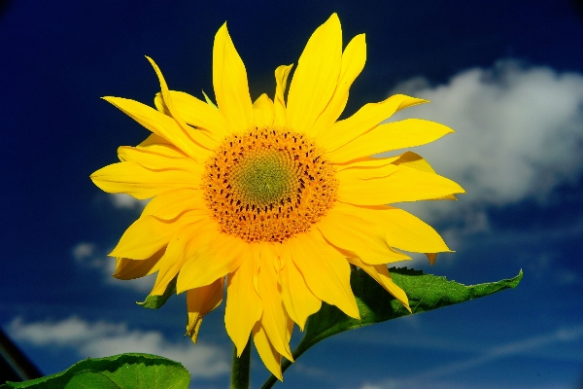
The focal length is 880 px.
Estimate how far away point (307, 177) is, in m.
0.489
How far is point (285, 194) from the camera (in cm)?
48.5
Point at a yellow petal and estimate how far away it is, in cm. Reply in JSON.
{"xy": [393, 186], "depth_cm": 46.8}
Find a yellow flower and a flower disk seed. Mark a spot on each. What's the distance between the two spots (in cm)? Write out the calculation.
Yellow flower: pixel (275, 192), depth ≈ 48.5 cm
Flower disk seed: pixel (268, 185), depth ≈ 48.7 cm
Difference in the image plane ≈ 0.5 cm
Depth difference = 48.7 - 48.5 = 0.2 cm
Total distance = √(difference in the image plane² + depth difference²) = √(0.5² + 0.2²) = 0.5 cm
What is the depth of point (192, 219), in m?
0.480
